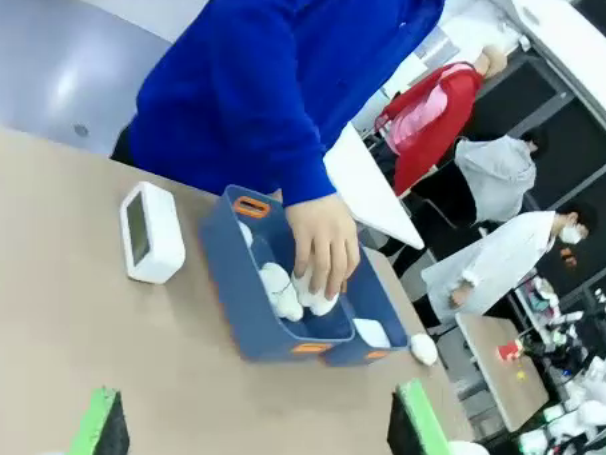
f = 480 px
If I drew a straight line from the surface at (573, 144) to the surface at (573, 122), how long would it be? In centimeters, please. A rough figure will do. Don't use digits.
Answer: Twenty-three centimetres
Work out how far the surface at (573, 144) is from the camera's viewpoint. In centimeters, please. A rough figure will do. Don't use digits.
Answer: Four hundred nineteen centimetres
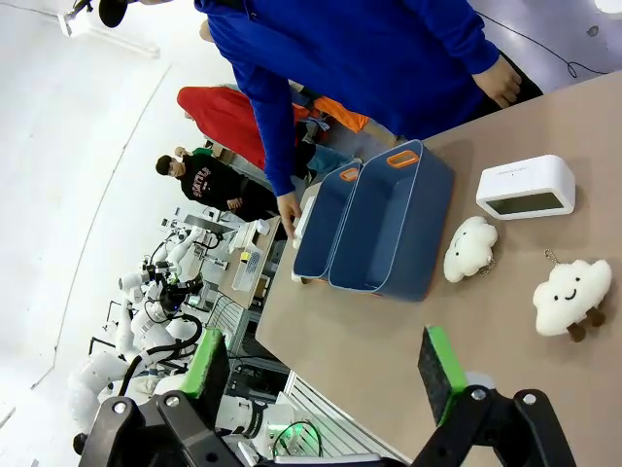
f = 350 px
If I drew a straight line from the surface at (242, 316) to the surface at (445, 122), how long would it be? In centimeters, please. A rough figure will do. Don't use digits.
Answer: One hundred fifty-eight centimetres
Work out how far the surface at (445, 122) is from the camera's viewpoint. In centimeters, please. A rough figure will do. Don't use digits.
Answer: Seventy-five centimetres
